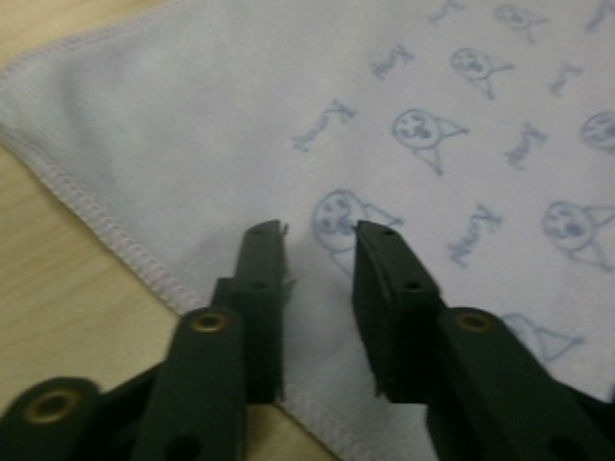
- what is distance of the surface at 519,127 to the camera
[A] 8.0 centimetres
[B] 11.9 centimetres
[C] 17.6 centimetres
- C
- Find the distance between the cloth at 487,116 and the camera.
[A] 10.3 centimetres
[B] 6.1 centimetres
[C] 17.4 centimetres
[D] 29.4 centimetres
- C
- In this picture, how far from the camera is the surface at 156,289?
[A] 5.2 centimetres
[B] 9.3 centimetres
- B
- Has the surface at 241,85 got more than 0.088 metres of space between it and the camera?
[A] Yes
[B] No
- A
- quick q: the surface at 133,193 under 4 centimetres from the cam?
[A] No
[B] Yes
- A
